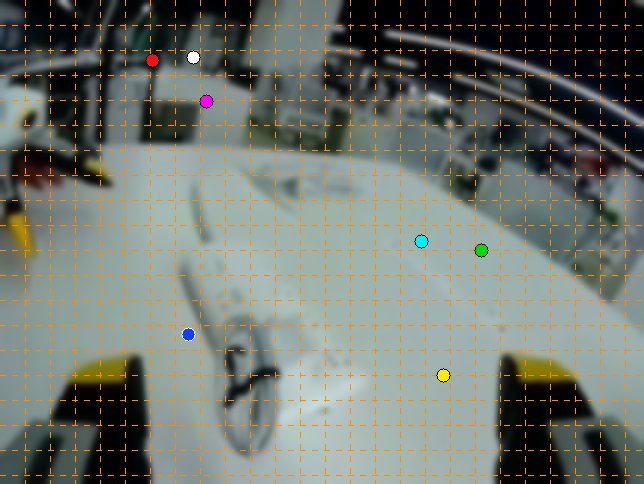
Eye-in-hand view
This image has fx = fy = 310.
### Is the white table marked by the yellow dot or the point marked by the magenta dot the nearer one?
The white table marked by the yellow dot

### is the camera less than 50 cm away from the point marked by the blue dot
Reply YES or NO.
YES

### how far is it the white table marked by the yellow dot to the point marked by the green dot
42.8 cm

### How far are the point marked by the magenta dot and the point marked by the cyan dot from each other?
186.2 cm

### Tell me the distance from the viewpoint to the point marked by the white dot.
427.6 cm

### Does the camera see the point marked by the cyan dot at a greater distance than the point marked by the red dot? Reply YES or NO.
NO

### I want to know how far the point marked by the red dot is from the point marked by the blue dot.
161.1 cm

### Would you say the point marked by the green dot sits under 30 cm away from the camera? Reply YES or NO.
NO

